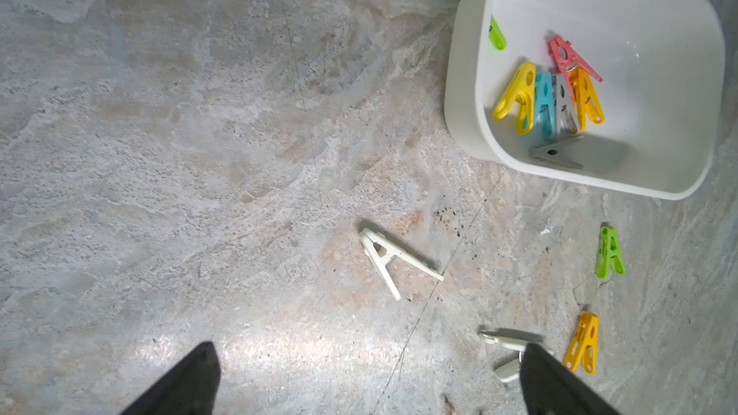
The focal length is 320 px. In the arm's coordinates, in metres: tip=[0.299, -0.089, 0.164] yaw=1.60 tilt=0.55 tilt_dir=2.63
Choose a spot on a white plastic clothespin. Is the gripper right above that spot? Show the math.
White plastic clothespin: at (381, 249)
Going straight down, the gripper lands at: (307, 241)
Gap right in the image: about 0.058 m
Gap up in the image: about -0.010 m
Image right, in the arm's axes = (cos(yaw), sin(yaw)) = (cos(1.60), sin(1.60)) = (-0.029, 1.000)
Image up, in the arm's axes = (-sin(yaw), cos(yaw)) = (-1.000, -0.029)
Move = gap right * image right + gap up * image up = 0.058 * (-0.029, 1.000) + (-0.010) * (-1.000, -0.029) = (0.008, 0.058) m
New position = tip + move = (0.299, -0.089) + (0.008, 0.058) = (0.307, -0.031) m
Distance to move = sqrt(0.008^2 + 0.058^2) = 0.059 m
Lined up (within 0.02 m)? 0.059 >= 0.02, so no
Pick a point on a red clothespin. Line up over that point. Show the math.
Red clothespin: at (557, 44)
Going straight down, the gripper lands at: (307, 241)
Gap right in the image: about 0.224 m
Gap up in the image: about 0.158 m
Image right, in the arm's axes = (cos(yaw), sin(yaw)) = (cos(1.60), sin(1.60)) = (-0.029, 1.000)
Image up, in the arm's axes = (-sin(yaw), cos(yaw)) = (-1.000, -0.029)
Move = gap right * image right + gap up * image up = 0.224 * (-0.029, 1.000) + 0.158 * (-1.000, -0.029) = (-0.164, 0.219) m
New position = tip + move = (0.299, -0.089) + (-0.164, 0.219) = (0.135, 0.130) m
Distance to move = sqrt((-0.164)^2 + 0.219^2) = 0.274 m
Lined up already (within 0.02 m)? 0.274 >= 0.02, so no
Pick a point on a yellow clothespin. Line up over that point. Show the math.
Yellow clothespin: at (583, 345)
Going straight down, the gripper lands at: (307, 241)
Gap right in the image: about 0.261 m
Gap up in the image: about -0.109 m
Image right, in the arm's axes = (cos(yaw), sin(yaw)) = (cos(1.60), sin(1.60)) = (-0.029, 1.000)
Image up, in the arm's axes = (-sin(yaw), cos(yaw)) = (-1.000, -0.029)
Move = gap right * image right + gap up * image up = 0.261 * (-0.029, 1.000) + (-0.109) * (-1.000, -0.029) = (0.101, 0.264) m
New position = tip + move = (0.299, -0.089) + (0.101, 0.264) = (0.400, 0.175) m
Distance to move = sqrt(0.101^2 + 0.264^2) = 0.283 m
Lined up already (within 0.02 m)? 0.283 >= 0.02, so no
